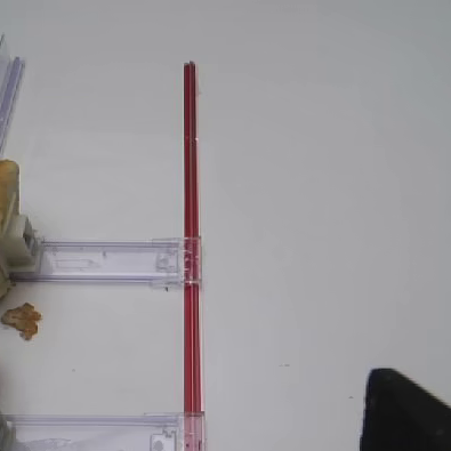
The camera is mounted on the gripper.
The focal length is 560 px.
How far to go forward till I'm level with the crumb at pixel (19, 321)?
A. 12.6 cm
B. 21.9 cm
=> B
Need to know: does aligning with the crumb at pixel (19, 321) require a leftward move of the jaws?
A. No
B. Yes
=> B
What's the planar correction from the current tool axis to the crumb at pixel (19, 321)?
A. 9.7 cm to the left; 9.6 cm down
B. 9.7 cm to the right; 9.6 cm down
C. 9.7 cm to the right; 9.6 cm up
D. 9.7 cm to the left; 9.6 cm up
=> A
